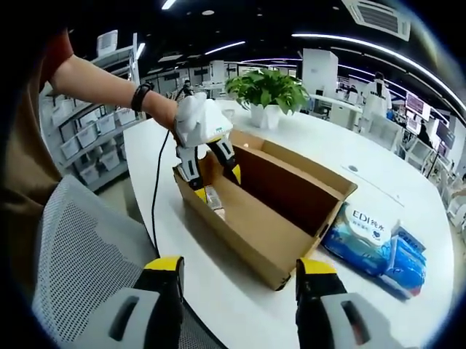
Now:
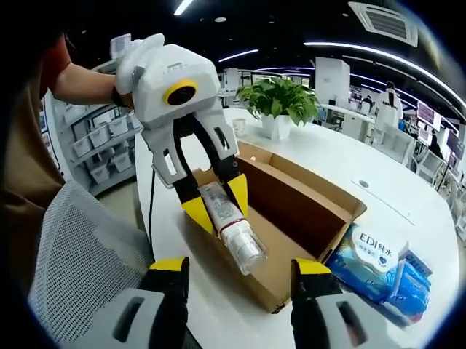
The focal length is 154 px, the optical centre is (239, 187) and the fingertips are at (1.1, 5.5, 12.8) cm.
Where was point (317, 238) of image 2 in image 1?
[312, 216]
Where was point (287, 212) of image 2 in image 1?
[281, 193]
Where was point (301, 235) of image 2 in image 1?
[296, 214]
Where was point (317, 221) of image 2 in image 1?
[311, 200]
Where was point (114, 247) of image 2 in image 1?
[115, 242]
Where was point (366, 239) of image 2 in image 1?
[359, 216]
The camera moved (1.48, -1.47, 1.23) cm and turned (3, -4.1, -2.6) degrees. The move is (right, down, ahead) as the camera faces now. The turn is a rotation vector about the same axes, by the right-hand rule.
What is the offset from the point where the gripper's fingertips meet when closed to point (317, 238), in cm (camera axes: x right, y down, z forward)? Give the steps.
In image 1: (312, 216)
Lens distortion: too large to triangulate
Depth: about 23.1 cm
Right of the camera: about 13.5 cm
Down from the camera: about 8.9 cm
Offset = (right, down, depth) - fingertips = (13.5, 8.9, 23.1) - (1.1, 5.5, 12.8) = (12.4, 3.4, 10.3) cm
Between the fingers? no
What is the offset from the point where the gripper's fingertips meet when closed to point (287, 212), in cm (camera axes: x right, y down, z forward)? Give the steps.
In image 1: (281, 193)
Lens distortion: small
With the camera's turn undone = (281, 193) rotated by (-3, 4.1, 2.6) degrees = (293, 204)
Disparity in y = 204 - 212 = -8 px, too small to triangulate
Depth: about 28.1 cm
Right of the camera: about 9.1 cm
Down from the camera: about 4.8 cm
Offset = (right, down, depth) - fingertips = (9.1, 4.8, 28.1) - (1.1, 5.5, 12.8) = (8.0, -0.7, 15.3) cm
Between the fingers? no
